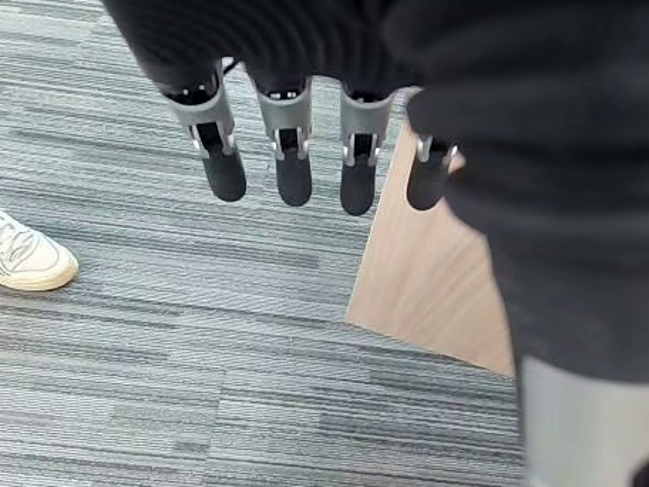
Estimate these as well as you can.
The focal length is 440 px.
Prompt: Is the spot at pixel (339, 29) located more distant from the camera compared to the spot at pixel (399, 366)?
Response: No

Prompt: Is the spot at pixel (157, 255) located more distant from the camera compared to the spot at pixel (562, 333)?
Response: Yes

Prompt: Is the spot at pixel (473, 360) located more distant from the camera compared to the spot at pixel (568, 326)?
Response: Yes

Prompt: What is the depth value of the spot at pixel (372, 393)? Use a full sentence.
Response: In this image, the depth of the spot at pixel (372, 393) is roughly 58.4 cm.

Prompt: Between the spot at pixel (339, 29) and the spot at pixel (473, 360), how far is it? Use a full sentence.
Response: A straight line from the spot at pixel (473, 360) to the spot at pixel (339, 29) would be 60.2 cm long.

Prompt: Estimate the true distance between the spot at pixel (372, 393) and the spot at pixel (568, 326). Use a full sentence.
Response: The real-world distance between the spot at pixel (372, 393) and the spot at pixel (568, 326) is approximately 55.5 cm.

